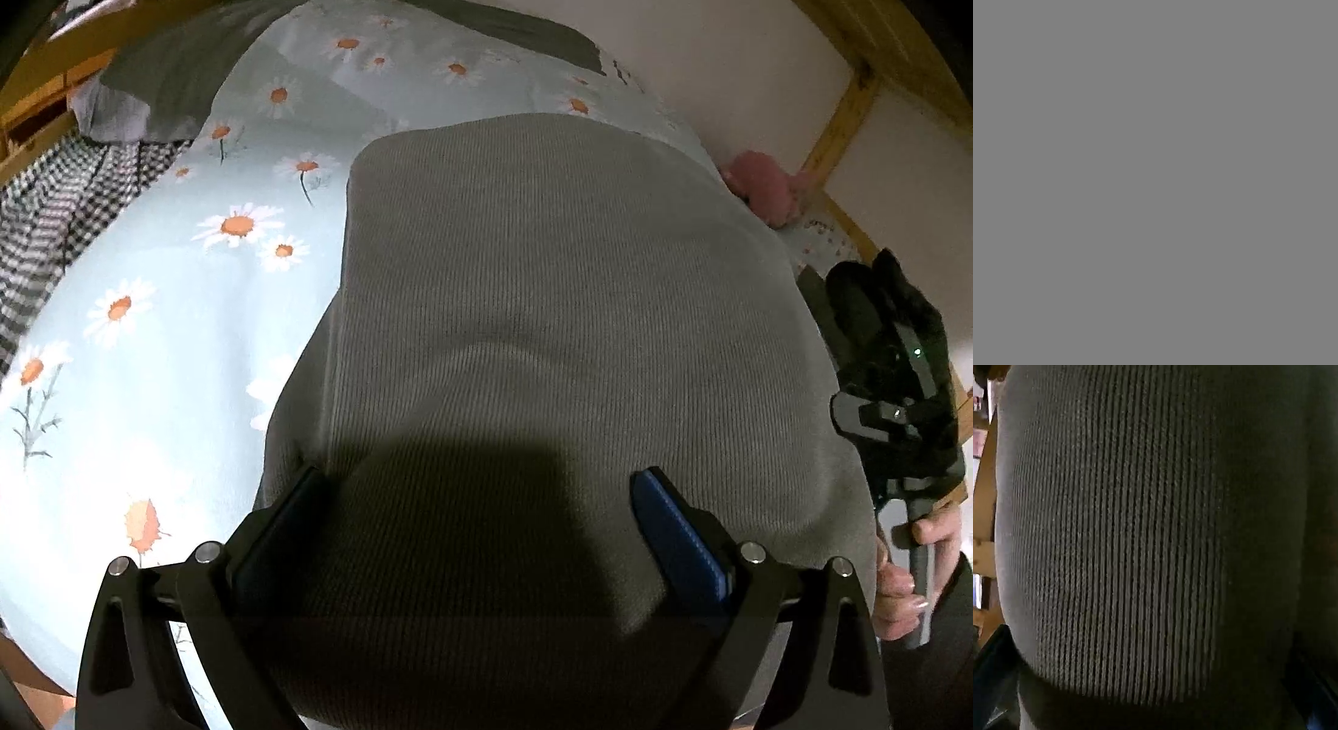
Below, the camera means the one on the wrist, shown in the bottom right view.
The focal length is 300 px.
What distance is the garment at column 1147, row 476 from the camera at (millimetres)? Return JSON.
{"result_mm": 81}

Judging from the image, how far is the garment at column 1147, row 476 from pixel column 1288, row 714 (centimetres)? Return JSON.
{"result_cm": 11.5}

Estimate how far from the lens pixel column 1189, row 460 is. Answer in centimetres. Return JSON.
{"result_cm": 8.0}

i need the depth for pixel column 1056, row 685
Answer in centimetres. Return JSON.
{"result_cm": 9.0}

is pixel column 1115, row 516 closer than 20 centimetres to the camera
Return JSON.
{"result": true}

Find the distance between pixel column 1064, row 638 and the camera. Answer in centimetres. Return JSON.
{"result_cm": 8.8}

